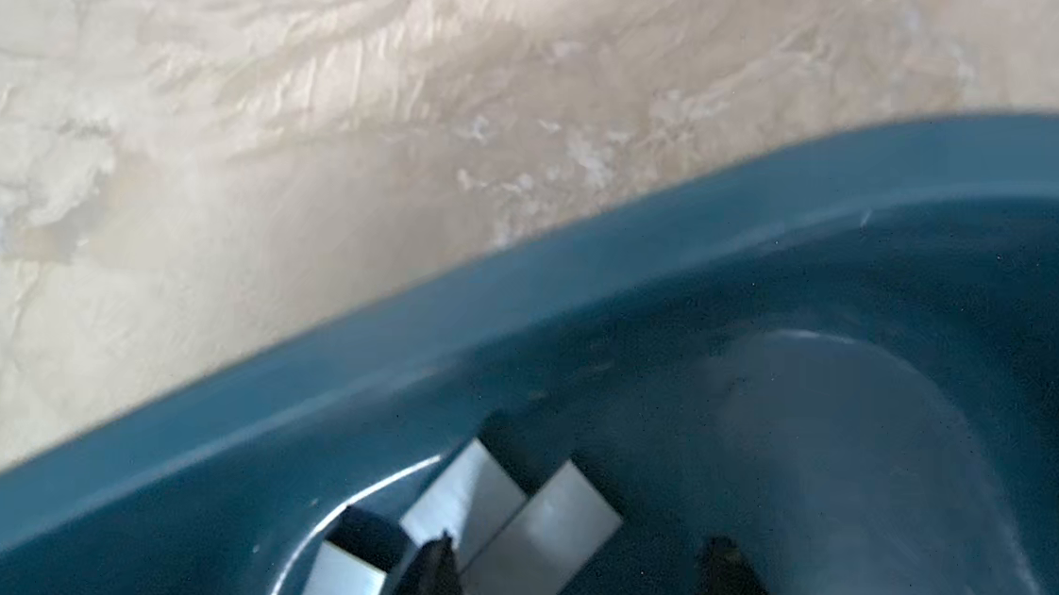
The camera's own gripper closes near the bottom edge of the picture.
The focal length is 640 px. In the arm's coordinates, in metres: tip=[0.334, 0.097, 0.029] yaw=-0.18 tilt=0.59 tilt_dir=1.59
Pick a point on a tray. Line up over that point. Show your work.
Tray: at (662, 223)
Spot straight below the gripper: (575, 571)
Offset right in the picture ~ 0.014 m
Offset up in the picture ~ 0.044 m
Picture right, in the arm's axes = (cos(yaw), sin(yaw)) = (cos(-0.18), sin(-0.18)) = (0.984, -0.179)
Picture up, in the arm's axes = (-sin(yaw), cos(yaw)) = (0.179, 0.984)
Move = offset right * picture right + offset up * picture up = 0.014 * (0.984, -0.179) + 0.044 * (0.179, 0.984) = (0.022, 0.041) m
Target = tip + move = (0.334, 0.097) + (0.022, 0.041) = (0.356, 0.138) m
Length of the move = sqrt(0.022**2 + 0.041**2) = 0.047 m
Lined up before the move (within 0.02 m)? 0.047 >= 0.02, so no
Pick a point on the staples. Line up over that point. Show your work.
Staples: at (466, 497)
Spot straight below the gripper: (575, 571)
Offset right in the picture ~ -0.017 m
Offset up in the picture ~ 0.010 m
Picture right, in the arm's axes = (cos(yaw), sin(yaw)) = (cos(-0.18), sin(-0.18)) = (0.984, -0.179)
Picture up, in the arm's axes = (-sin(yaw), cos(yaw)) = (0.179, 0.984)
Move = offset right * picture right + offset up * picture up = -0.017 * (0.984, -0.179) + 0.010 * (0.179, 0.984) = (-0.015, 0.013) m
Target = tip + move = (0.334, 0.097) + (-0.015, 0.013) = (0.319, 0.110) m
Length of the move = sqrt((-0.015)**2 + 0.013**2) = 0.01985 m
Lined up before the move (within 0.02 m)? 0.01985 < 0.02, so yes
